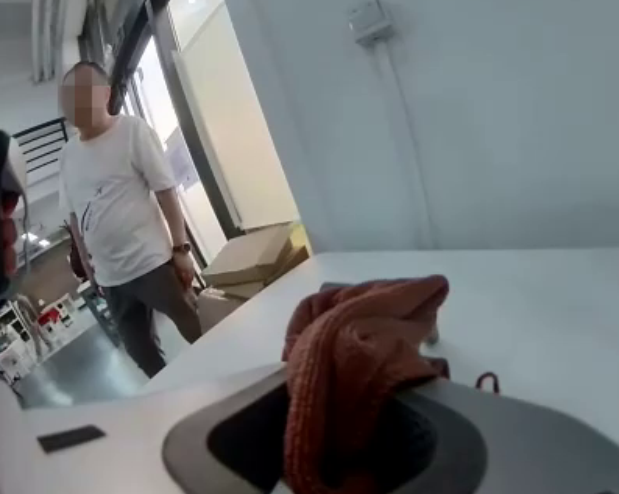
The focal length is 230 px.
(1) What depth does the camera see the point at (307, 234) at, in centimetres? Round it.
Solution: approx. 74 centimetres
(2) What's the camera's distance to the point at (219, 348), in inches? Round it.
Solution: approx. 16 inches
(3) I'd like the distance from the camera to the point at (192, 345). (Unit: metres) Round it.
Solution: approx. 0.43 metres
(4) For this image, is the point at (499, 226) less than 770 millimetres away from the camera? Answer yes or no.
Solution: yes
